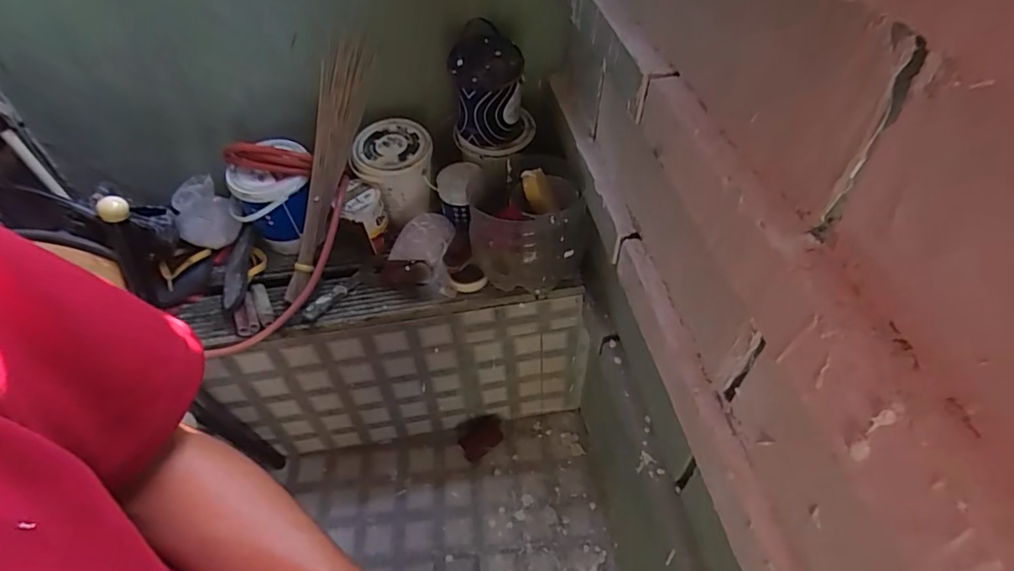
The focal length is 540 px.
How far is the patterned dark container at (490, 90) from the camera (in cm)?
115.9
